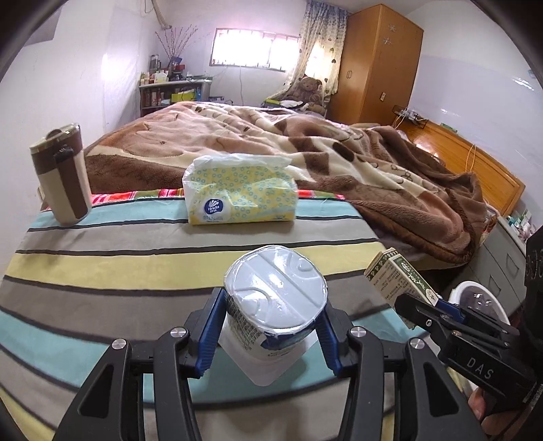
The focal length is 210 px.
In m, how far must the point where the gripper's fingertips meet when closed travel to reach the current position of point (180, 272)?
0.10

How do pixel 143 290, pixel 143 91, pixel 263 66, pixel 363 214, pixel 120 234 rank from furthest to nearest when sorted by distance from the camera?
pixel 263 66 → pixel 143 91 → pixel 363 214 → pixel 120 234 → pixel 143 290

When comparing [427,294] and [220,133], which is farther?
[220,133]

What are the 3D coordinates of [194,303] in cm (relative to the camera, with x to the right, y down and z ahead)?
(-6.5, 5.7, 16.9)

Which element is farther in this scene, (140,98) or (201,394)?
(140,98)

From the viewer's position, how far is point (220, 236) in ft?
0.77

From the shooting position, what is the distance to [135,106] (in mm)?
1490

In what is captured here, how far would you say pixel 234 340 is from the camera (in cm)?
12.1

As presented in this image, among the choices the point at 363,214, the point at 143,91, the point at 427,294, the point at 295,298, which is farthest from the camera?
the point at 143,91

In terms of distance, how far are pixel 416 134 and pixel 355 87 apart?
0.76m

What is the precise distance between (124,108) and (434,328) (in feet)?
7.47

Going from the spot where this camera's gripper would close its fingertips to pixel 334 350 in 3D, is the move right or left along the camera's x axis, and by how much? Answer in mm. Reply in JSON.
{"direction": "right", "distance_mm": 26}

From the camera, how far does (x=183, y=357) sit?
0.07m

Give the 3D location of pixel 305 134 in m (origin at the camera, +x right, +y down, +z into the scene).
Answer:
(0.135, -0.385, 0.700)

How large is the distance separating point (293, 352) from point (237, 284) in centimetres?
6.4

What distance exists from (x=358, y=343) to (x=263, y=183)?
216 millimetres

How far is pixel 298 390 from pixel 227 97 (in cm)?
268.9

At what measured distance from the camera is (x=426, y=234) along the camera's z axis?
0.47 meters

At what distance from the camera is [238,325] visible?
0.10 metres

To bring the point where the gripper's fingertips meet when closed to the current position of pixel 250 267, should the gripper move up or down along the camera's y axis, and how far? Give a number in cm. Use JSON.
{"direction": "up", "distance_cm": 1.9}

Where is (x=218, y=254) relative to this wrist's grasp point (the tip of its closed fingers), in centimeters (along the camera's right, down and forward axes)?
(-5.4, -1.7, 8.5)

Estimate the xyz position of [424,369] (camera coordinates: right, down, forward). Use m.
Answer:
(0.058, 0.049, 0.050)

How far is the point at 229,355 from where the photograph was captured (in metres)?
0.13

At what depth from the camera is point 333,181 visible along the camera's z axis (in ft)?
1.60

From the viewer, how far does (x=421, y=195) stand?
2.068ft

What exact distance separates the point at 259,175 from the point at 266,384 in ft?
0.74

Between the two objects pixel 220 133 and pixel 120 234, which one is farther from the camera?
pixel 220 133
